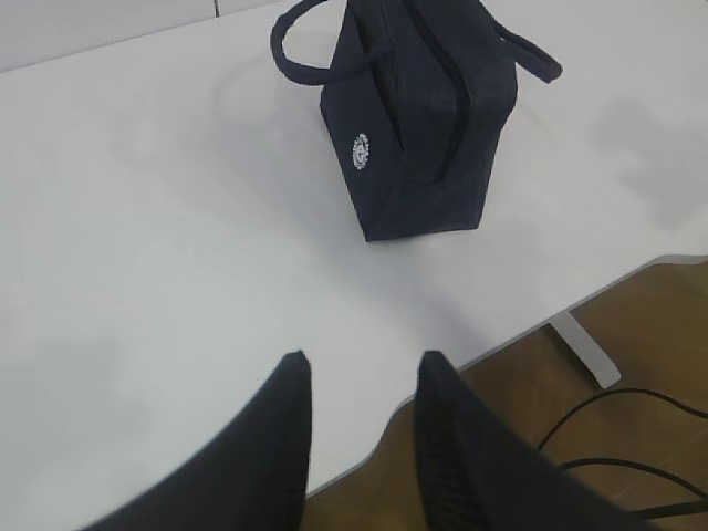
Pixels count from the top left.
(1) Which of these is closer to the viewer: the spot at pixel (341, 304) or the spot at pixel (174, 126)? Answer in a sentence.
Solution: It looks like the spot at pixel (341, 304) is nearer.
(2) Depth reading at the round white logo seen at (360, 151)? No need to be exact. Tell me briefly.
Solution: 52 cm or so.
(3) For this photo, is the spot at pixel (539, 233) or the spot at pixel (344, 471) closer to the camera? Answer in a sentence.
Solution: I'd say the spot at pixel (344, 471).
